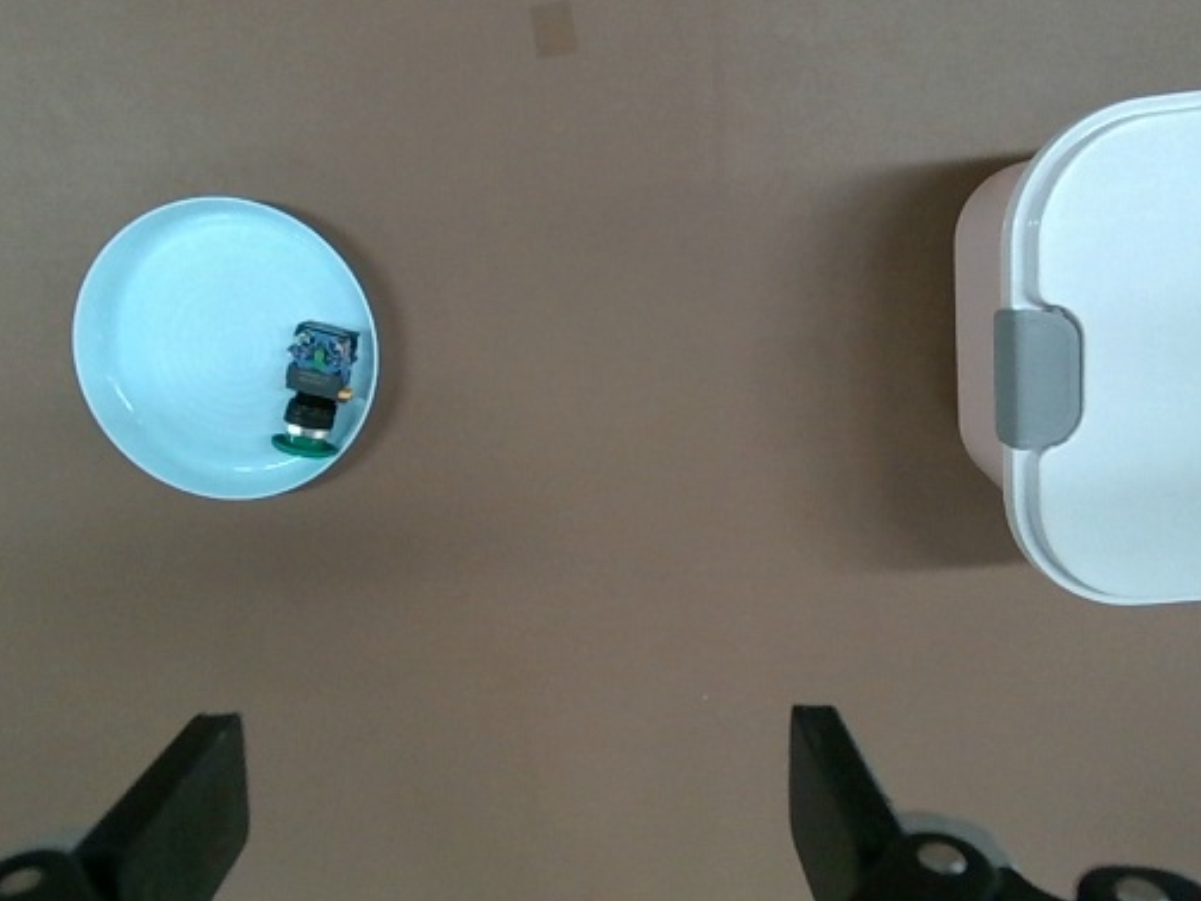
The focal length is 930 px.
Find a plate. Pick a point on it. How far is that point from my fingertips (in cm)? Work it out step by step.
Where the fingertips would meet: at (524, 726), depth ≈ 16.4 cm
Plate: at (196, 296), depth ≈ 56.8 cm
Ahead = object depth − fingertip depth = 56.8 − 16.4 = 40.4 cm
Right of the fingertips ≈ -22.8 cm
Down from the fingertips ≈ -11.2 cm
Total distance = √(ahead² + right² + down²) = √(40.4² + (-22.8)² + (-11.2)²) = 47.7 cm
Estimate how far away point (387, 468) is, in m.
0.59
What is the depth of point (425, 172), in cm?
55.5
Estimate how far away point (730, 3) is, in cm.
53.6
